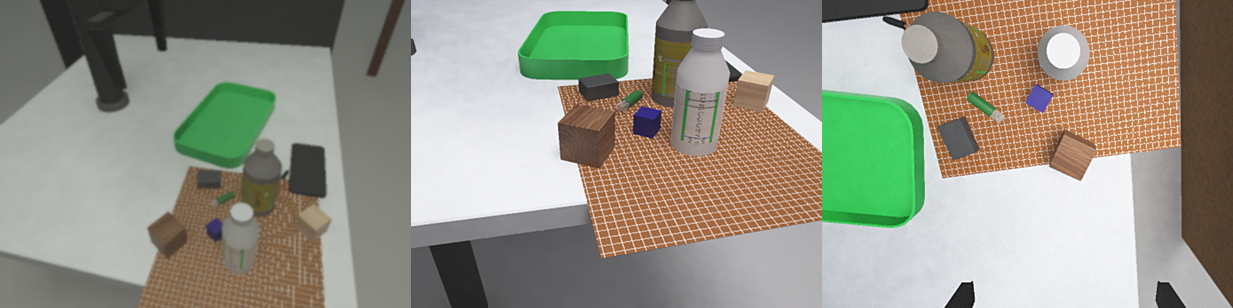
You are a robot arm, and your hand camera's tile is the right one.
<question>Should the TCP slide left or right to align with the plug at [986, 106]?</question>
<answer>The plug at [986, 106] is positioned to the gripper's left.</answer>
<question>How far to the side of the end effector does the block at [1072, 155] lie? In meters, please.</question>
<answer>Lining my fingers up with the block at [1072, 155] takes a sideways move of 0.009 m to the right.</answer>
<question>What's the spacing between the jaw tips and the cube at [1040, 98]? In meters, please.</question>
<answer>The gap from the gripper tips to the cube at [1040, 98] is around 0.304 m.</answer>
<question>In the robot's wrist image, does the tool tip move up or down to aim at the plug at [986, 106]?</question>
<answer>To face the plug at [986, 106] head-on, the arm should shift in its camera frame up.</answer>
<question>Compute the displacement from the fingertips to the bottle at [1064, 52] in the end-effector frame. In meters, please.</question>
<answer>My fingers reach the bottle at [1064, 52] once I move 0.002 m to the left, 0.101 m up and 0.200 m forward.</answer>
